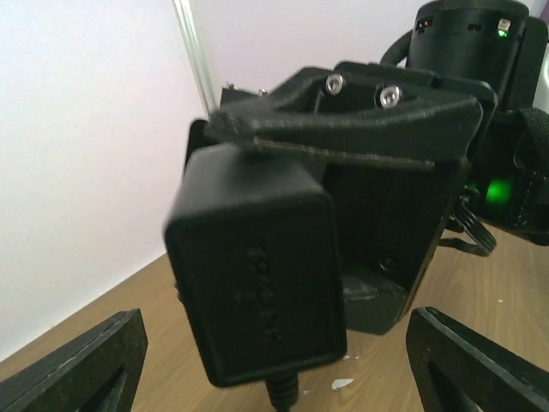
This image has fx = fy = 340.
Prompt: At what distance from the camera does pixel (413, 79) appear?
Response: 12.0 centimetres

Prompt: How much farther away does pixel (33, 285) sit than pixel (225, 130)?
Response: 49.3 centimetres

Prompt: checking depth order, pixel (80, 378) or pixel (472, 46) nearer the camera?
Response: Pixel (80, 378)

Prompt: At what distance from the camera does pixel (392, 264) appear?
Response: 13.0 centimetres

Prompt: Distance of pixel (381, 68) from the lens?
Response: 12.9 centimetres

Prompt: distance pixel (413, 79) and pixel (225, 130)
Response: 8.3 centimetres

